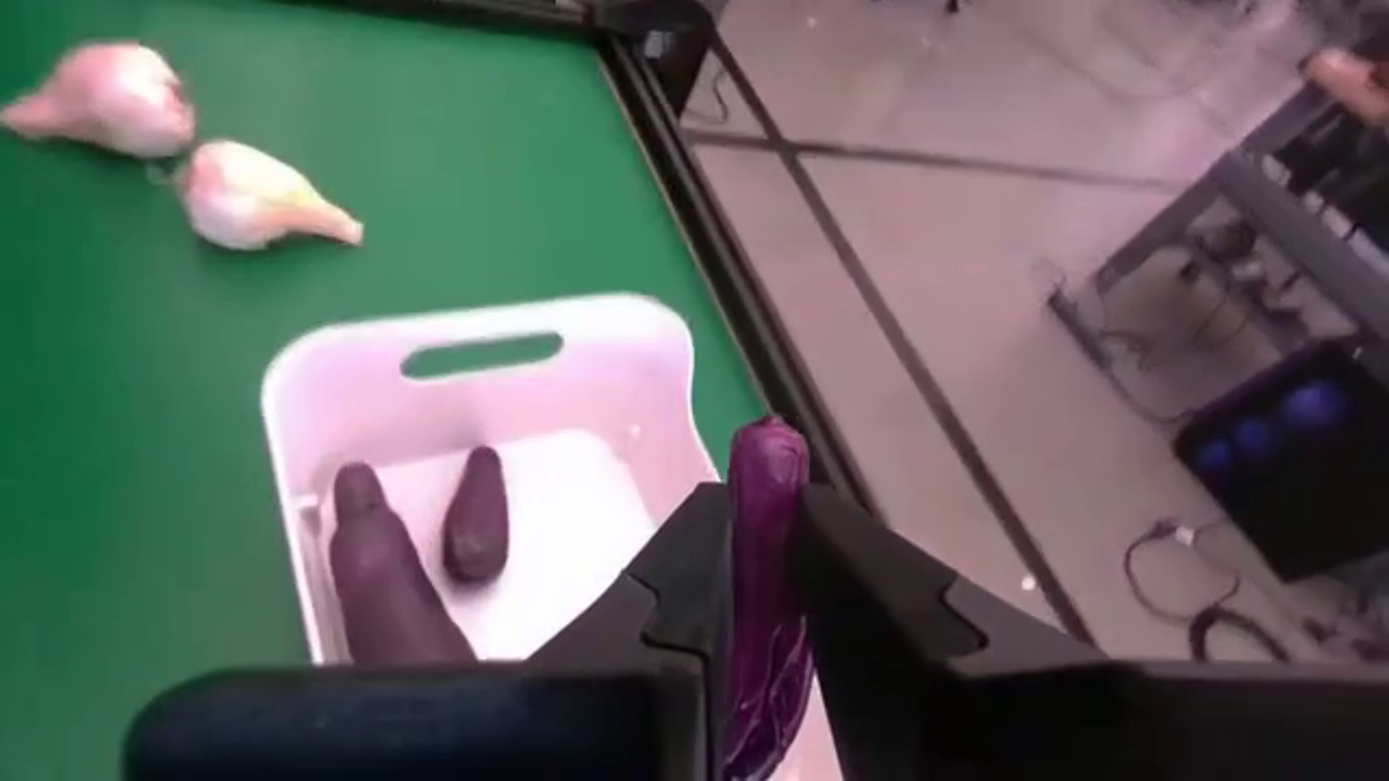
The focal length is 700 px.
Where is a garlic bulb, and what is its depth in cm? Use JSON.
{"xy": [252, 202], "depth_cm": 29.1}
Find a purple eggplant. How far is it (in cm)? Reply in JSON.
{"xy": [769, 465], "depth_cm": 10.2}
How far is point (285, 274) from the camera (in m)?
0.305
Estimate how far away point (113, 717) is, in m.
0.201
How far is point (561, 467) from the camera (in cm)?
29.7
